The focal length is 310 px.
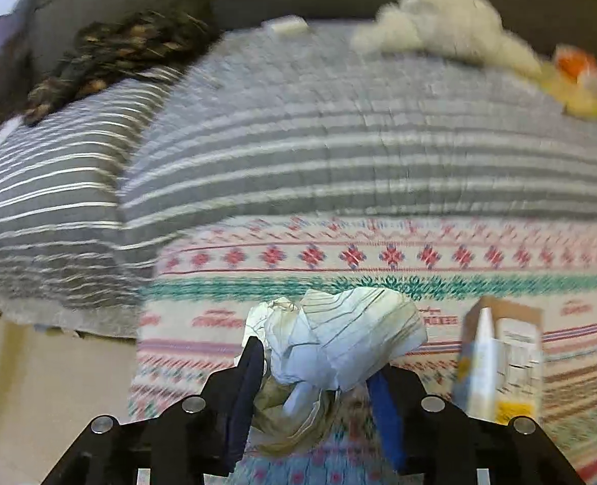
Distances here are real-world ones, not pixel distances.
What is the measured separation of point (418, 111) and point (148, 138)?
27.7cm

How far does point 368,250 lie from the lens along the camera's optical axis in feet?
0.713

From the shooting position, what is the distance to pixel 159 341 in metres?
0.196

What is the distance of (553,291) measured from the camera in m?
0.186

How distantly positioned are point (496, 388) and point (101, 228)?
0.341 metres

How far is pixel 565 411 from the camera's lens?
0.434 feet

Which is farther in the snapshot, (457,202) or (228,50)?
(228,50)

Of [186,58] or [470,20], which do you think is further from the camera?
[186,58]

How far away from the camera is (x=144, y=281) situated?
29.8cm

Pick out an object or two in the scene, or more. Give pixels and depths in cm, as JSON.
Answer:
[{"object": "small drink carton", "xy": [501, 364], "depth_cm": 13.4}, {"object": "patterned tablecloth", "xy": [417, 262], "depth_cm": 21.0}]

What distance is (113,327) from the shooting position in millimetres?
439

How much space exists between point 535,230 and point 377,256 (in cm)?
15.0

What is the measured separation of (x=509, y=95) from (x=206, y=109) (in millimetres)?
329

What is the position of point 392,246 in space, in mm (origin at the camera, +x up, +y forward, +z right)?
(-2, 218, 67)

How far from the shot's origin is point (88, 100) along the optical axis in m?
0.365

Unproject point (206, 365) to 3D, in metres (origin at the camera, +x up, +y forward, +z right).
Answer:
(-0.077, 0.182, -0.059)

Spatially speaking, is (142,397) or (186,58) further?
(186,58)

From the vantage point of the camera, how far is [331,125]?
249 millimetres
